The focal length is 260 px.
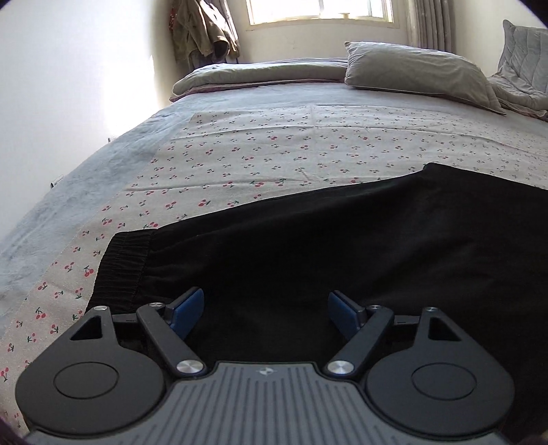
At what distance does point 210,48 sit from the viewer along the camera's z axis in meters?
1.678

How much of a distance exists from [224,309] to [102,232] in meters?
0.216

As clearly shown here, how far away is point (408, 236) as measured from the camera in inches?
7.38

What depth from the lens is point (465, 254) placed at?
6.37 inches

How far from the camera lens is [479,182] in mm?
232

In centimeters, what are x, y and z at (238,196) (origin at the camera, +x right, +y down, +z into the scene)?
(-3.2, -4.5, 29.7)

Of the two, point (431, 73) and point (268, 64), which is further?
point (268, 64)

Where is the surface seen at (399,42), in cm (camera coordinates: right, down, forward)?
(126.8, -182.4, 166.1)

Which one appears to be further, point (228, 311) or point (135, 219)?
point (135, 219)

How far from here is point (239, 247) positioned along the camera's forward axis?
19.3 cm

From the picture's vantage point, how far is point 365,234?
0.195 metres

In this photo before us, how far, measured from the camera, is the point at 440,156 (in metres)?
0.327

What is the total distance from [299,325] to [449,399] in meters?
0.115

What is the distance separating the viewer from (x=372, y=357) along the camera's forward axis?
0.218ft

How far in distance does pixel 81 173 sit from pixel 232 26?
7.201 feet

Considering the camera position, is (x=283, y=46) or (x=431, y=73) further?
(x=283, y=46)

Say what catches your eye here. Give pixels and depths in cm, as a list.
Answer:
- cherry-print bedsheet (274, 147): 39.7 cm

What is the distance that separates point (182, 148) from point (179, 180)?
12.6 centimetres
